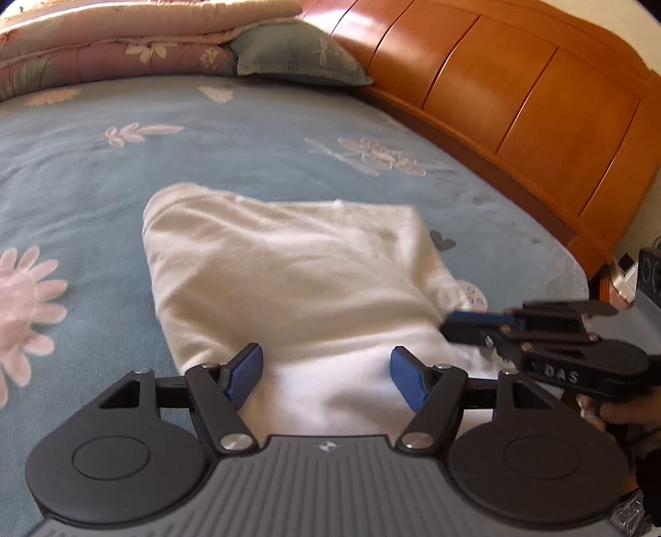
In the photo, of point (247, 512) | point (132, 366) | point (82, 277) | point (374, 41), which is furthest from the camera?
point (374, 41)

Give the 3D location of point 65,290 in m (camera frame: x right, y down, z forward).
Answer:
(-0.172, 0.008, 0.148)

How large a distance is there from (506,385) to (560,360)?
81mm

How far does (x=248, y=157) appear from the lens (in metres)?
0.346

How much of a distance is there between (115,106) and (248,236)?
467 mm

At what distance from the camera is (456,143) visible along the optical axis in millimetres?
701

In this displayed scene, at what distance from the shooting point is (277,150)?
384mm

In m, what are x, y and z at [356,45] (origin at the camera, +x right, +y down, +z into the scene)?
(0.103, -0.824, 0.853)

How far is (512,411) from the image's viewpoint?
0.216ft

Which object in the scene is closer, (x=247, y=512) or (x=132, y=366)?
(x=247, y=512)

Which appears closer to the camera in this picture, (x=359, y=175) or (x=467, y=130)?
(x=359, y=175)

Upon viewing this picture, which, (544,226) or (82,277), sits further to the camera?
(544,226)

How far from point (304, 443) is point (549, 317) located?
0.670ft

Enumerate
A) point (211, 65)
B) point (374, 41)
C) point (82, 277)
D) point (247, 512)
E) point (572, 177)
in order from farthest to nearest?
point (374, 41)
point (211, 65)
point (572, 177)
point (82, 277)
point (247, 512)

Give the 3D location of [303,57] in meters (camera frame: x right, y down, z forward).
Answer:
(-0.065, -0.619, 0.698)

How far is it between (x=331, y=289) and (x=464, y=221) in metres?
0.320

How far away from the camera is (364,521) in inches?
1.59

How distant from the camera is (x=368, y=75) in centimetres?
85.5

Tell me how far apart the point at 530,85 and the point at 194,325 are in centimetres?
85.0

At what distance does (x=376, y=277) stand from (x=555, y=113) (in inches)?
28.07

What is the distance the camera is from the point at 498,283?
322 mm

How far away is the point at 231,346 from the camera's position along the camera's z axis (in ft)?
0.466

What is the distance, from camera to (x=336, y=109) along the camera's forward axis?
68.3 centimetres
